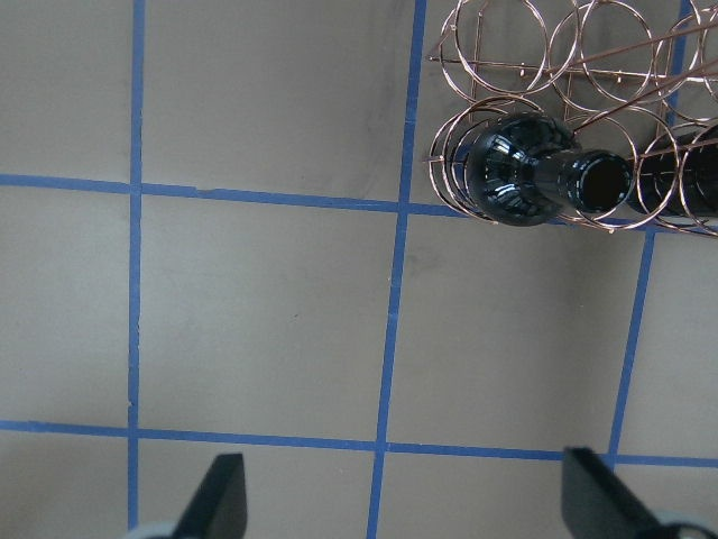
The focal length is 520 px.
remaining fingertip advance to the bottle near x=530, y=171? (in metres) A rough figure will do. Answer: About 0.14 metres along the axis.
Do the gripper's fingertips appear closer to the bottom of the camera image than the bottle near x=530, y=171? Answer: Yes.
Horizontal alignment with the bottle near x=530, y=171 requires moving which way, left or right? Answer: Right.
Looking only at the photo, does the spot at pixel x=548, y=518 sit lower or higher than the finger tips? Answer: In the photo, the spot at pixel x=548, y=518 appears lower than the finger tips.
